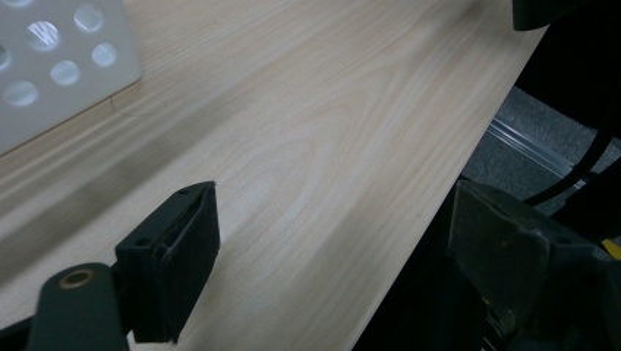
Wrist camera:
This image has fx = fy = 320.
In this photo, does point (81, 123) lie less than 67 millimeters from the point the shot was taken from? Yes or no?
No.
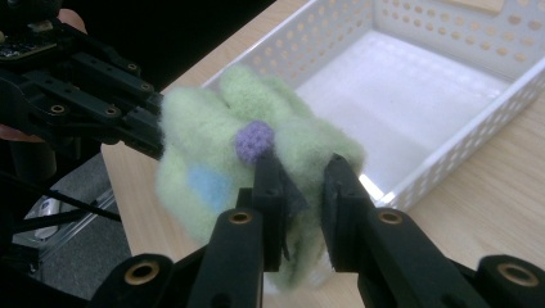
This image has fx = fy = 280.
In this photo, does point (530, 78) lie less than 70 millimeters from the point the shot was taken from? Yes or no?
No.
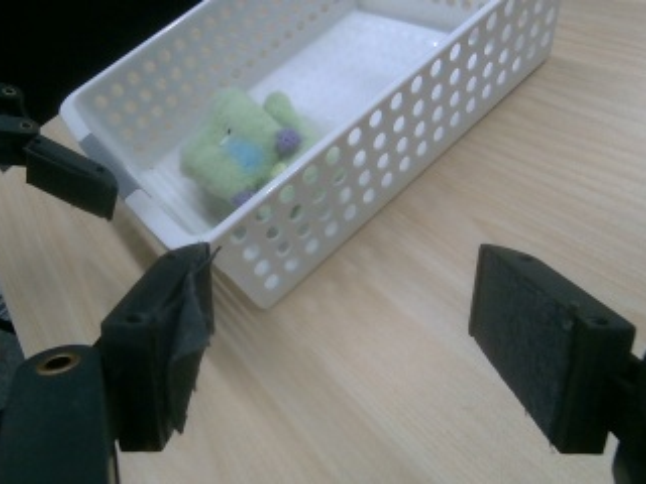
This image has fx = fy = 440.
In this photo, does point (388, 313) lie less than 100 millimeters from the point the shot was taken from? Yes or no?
No.
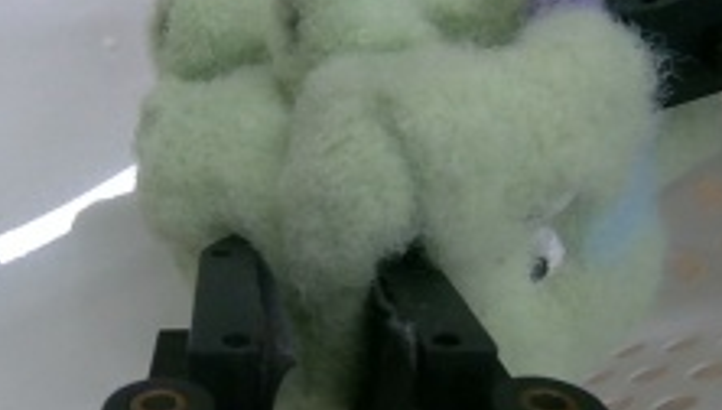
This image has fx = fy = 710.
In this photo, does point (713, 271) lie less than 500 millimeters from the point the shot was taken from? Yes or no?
Yes.
